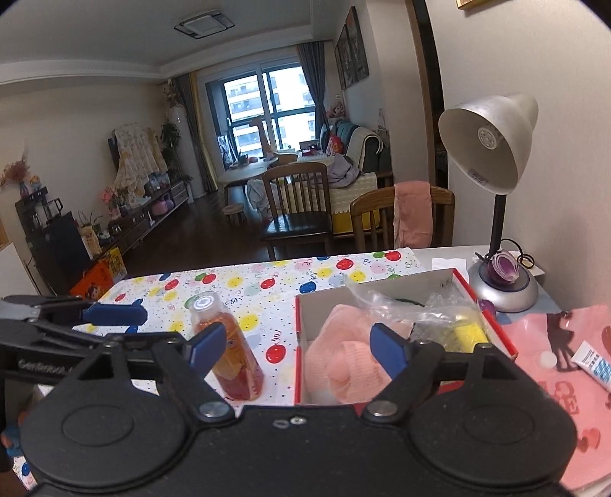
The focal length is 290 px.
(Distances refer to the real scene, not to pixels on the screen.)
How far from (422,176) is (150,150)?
11.991ft

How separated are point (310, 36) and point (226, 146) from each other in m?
2.38

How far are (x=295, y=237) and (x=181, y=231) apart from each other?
224.8 centimetres

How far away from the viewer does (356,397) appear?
0.28 meters

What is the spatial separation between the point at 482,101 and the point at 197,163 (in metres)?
4.89

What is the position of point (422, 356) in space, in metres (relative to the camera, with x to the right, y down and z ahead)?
(0.043, 0.033, 0.088)

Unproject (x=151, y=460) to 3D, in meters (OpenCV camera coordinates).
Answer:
(-0.029, 0.038, 0.039)

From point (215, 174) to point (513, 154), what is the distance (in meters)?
5.01

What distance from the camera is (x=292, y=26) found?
9.995 ft

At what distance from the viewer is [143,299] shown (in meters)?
0.72

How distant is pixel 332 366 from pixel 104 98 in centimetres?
412.8

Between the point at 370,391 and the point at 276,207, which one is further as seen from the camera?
the point at 276,207

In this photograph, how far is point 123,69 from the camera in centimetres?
264.3

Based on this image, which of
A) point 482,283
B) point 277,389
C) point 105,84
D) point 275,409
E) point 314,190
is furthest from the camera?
point 105,84

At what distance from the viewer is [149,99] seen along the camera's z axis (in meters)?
3.57

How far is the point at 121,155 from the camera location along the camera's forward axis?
2.94 metres

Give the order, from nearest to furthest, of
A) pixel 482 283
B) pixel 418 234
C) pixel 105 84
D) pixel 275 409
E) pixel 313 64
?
pixel 275 409, pixel 482 283, pixel 418 234, pixel 105 84, pixel 313 64

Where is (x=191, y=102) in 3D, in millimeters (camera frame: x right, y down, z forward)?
(-1839, -2681, 4054)

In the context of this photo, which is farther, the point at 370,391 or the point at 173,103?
the point at 173,103

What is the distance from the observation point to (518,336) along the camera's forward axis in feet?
1.21

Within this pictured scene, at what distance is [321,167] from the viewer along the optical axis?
1788 millimetres

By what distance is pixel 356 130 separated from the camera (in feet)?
7.55

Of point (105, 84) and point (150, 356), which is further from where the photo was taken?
point (105, 84)
